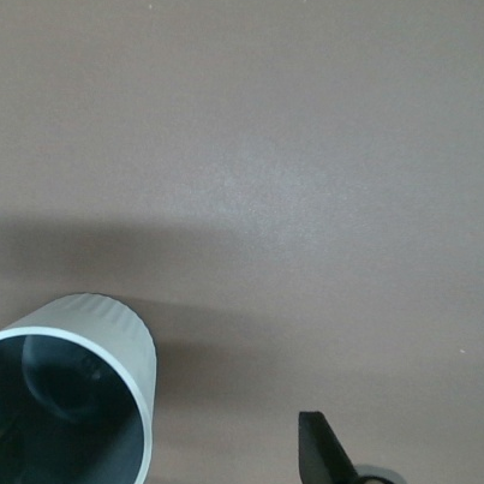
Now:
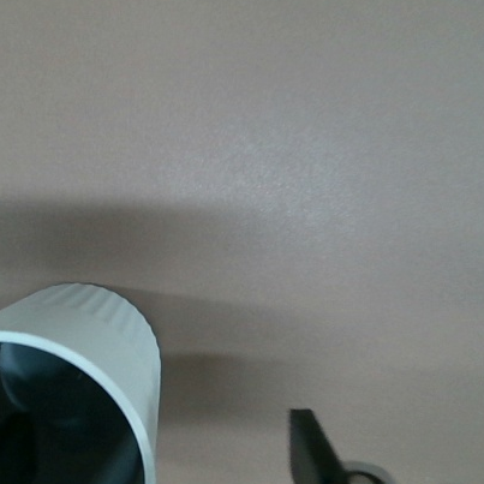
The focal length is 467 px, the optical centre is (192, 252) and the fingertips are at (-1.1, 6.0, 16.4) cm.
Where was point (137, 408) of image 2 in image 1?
[145, 398]
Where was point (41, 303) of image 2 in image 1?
[61, 308]
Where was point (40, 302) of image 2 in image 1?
[60, 307]
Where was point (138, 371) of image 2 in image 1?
[140, 361]
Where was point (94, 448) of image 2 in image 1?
[99, 431]
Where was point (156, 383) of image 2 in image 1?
[153, 377]
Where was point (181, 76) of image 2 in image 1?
[174, 122]
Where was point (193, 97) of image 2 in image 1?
[183, 140]
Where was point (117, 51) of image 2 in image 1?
[121, 102]
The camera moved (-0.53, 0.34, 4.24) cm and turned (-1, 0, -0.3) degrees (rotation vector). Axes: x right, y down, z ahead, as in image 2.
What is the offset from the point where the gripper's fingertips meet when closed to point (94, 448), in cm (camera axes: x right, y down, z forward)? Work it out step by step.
Same point in image 1: (99, 431)
Lens distortion: small
Without the rotation = (99, 431) rotated by (1, 0, 0.3) degrees = (99, 421)
Disparity in y = 421 − 448 = -27 px
Pixels from centre = 421 − 252 = 169 px
Depth = (focal length × move down − pixels from centre × move ahead) ÷ disparity = (467 × 0.34 − 169 × 4.24) ÷ (-27) = (158.78 − 716.56) ÷ (-27) = -557.78 ÷ (-27) = 20.7 cm
Right of the camera = (x − centre x) × depth ÷ focal length = (94 − 192) × 20.7 ÷ 467 = -4.3 cm
Down from the camera = (y − centre y) × depth ÷ focal length = (448 − 252) × 20.7 ÷ 467 = 8.7 cm
Offset = (right, down, depth) − fingertips = (-4.3, 8.7, 20.7) − (-1.1, 6.0, 16.4) = (-3.2, 2.7, 4.3) cm
Would the fingertips close on that exact spot? no
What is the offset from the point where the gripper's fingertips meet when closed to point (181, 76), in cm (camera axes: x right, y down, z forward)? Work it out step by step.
Same point in image 1: (174, 122)
Lens distortion: small
Without the rotation = (174, 122) rotated by (1, 0, 0.3) degrees = (175, 113)
Disparity in y = 113 − 76 = 37 px
Pixels from centre = 113 − 252 = -139 px
Depth = (focal length × move down − pixels from centre × move ahead) ÷ disparity = (467 × 0.34 − (-139) × 4.24) ÷ 37 = (158.78 − (-589.36)) ÷ 37 = 748.14 ÷ 37 = 20.2 cm
Right of the camera = (x − centre x) × depth ÷ focal length = (181 − 192) × 20.2 ÷ 467 = -0.5 cm
Down from the camera = (y − centre y) × depth ÷ focal length = (76 − 252) × 20.2 ÷ 467 = -7.6 cm
Offset = (right, down, depth) − fingertips = (-0.5, -7.6, 20.2) − (-1.1, 6.0, 16.4) = (0.6, -13.6, 3.8) cm
Would the fingertips close on that exact spot? no
